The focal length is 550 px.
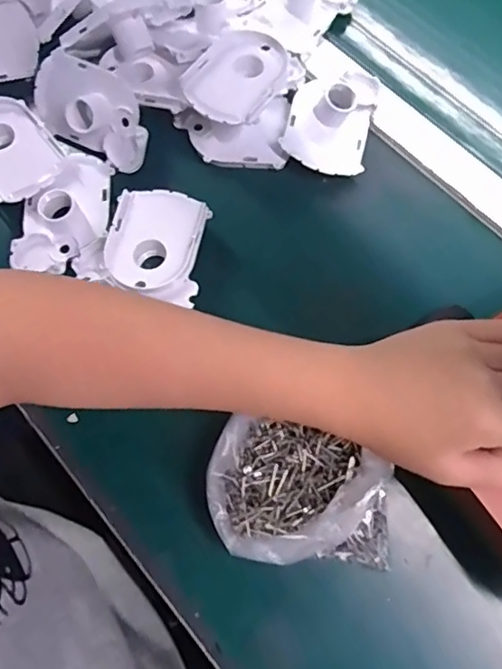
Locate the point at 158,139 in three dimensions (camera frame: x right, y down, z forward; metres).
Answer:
(-0.074, -0.158, 0.427)

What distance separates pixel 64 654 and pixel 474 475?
225 mm

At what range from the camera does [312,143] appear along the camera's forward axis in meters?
0.427

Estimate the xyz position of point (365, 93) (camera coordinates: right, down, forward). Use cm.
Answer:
(9.6, -20.2, 43.7)

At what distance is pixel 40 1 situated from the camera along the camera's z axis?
440 mm

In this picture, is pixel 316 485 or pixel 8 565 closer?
pixel 8 565

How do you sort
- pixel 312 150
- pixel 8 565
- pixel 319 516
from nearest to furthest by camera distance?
pixel 8 565 → pixel 319 516 → pixel 312 150

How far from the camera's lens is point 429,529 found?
0.372m

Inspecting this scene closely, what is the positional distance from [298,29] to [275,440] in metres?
0.362

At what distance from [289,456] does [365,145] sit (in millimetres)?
251

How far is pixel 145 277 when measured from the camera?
0.391 meters

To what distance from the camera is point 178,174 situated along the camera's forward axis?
0.438 m

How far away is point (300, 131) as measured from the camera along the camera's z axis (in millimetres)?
425

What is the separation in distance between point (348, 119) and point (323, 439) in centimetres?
25.6

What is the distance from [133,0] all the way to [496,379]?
0.359 metres

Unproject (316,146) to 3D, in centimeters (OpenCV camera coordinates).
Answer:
(5.3, -15.3, 42.7)

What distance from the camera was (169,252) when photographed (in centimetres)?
39.6

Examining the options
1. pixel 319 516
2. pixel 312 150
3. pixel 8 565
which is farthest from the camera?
pixel 312 150

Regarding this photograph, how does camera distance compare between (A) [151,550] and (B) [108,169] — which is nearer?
(A) [151,550]

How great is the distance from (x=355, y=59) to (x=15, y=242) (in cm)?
34.3

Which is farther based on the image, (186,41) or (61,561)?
(186,41)

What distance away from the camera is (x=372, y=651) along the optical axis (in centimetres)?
36.0

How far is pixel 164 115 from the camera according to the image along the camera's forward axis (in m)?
0.424
